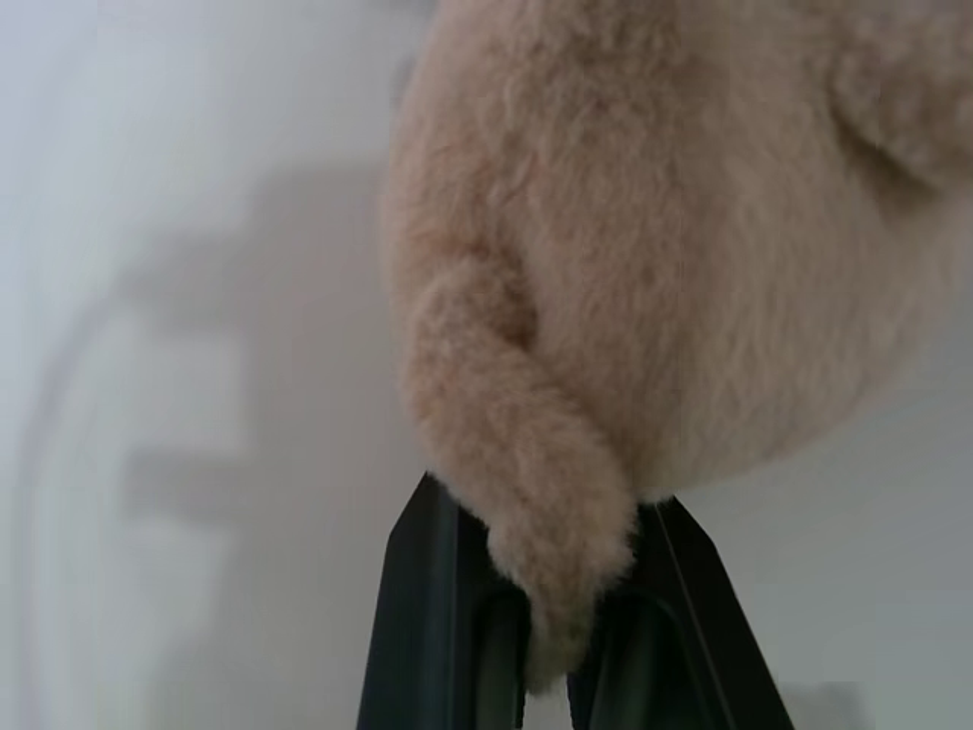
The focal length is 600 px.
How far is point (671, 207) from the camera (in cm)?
5.9
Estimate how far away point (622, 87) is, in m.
0.060
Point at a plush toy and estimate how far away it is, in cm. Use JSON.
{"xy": [532, 517], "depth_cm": 5.9}
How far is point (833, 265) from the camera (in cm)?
6.1
